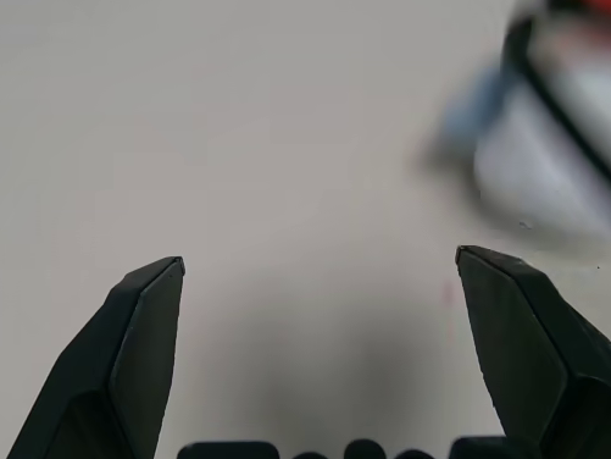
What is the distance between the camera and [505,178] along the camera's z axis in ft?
0.74

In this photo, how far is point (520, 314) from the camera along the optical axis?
96 mm

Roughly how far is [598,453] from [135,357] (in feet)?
0.27

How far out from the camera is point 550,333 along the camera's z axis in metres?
0.09

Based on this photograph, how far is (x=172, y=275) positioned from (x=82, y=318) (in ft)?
0.44

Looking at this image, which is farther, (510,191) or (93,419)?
(510,191)

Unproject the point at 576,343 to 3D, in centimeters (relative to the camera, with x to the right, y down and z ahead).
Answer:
(4.6, 2.0, 8.4)

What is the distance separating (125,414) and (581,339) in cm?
8.1

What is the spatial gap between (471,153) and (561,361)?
0.17 m

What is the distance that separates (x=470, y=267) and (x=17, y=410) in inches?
8.11

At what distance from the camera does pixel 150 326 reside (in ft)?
0.34

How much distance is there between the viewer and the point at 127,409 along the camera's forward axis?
0.09 m

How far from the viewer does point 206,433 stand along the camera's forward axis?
0.633ft

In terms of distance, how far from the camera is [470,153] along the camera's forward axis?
23.8 centimetres

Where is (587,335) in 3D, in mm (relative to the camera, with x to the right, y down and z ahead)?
(49, 19, 85)

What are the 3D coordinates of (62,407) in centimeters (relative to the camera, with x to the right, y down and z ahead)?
(-3.9, 2.8, 7.3)

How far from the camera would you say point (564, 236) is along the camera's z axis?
209 mm

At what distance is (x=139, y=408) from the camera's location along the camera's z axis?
9.0cm
